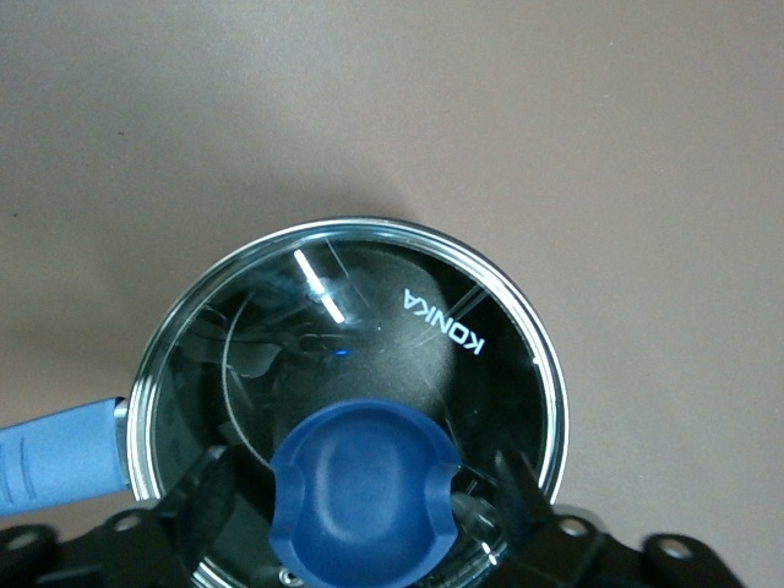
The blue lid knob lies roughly 25 mm from the fingertips.
